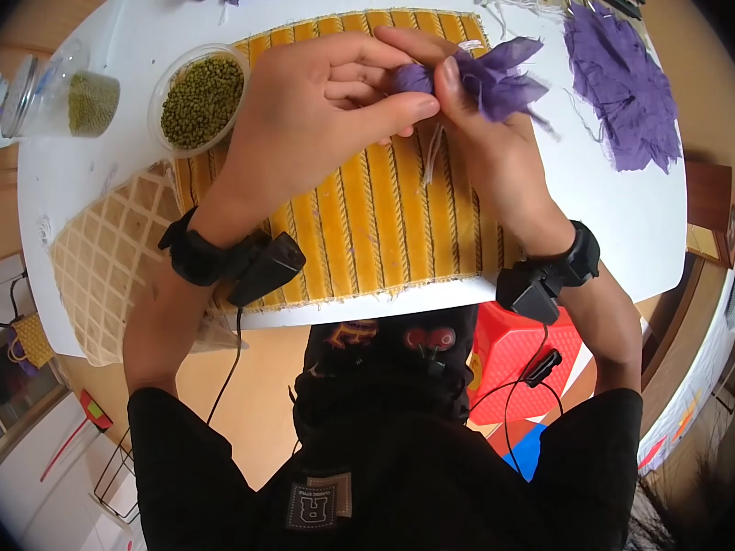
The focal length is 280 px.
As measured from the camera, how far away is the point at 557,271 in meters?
0.17

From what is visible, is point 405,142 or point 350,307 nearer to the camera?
point 405,142

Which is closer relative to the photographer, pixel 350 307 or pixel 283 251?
pixel 283 251

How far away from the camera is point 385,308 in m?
0.24

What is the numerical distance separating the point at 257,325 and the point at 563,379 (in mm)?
752

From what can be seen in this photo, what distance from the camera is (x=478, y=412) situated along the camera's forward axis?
59.7 centimetres

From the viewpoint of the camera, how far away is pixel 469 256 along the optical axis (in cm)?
22.8

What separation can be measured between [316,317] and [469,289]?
13.8 centimetres

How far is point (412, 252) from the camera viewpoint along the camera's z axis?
0.23 metres

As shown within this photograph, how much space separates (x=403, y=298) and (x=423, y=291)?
1.9 centimetres

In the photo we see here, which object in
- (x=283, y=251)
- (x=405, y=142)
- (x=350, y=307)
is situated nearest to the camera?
(x=283, y=251)

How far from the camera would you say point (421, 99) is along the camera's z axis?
119mm

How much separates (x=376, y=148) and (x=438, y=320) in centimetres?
27.7

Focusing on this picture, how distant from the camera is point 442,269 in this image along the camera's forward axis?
23.1 cm

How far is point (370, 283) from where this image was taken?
0.23 meters

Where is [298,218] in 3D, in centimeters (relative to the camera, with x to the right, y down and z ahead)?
(-5.6, -4.7, 22.0)

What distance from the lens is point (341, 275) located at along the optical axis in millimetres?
232

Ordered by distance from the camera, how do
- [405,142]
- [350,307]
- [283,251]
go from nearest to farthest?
[283,251], [405,142], [350,307]

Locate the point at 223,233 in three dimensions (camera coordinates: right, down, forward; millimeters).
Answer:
(-79, -23, 139)

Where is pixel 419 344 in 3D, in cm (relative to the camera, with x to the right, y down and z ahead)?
(8.2, 10.8, 42.8)

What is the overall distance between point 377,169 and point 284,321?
15.5 centimetres

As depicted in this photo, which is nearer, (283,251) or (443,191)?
(283,251)

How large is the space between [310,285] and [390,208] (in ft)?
0.30
